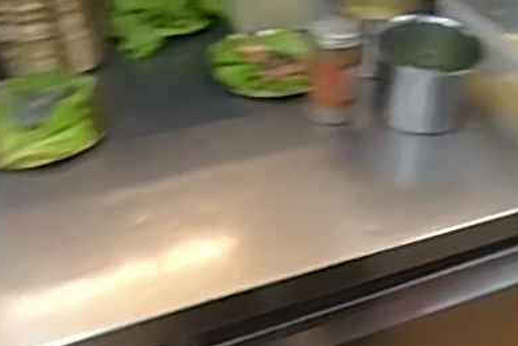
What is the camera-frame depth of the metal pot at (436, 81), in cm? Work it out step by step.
Edge pixels: (430, 14), (430, 135)
Actual size across the line of sight ≈ 15.0 cm
Size in pixels = 135 - 14 = 121 px
Focal length ≈ 770 px
Distance = focal length · actual size / size in pixels = 770 · 15.0 / 121 = 95.5 cm
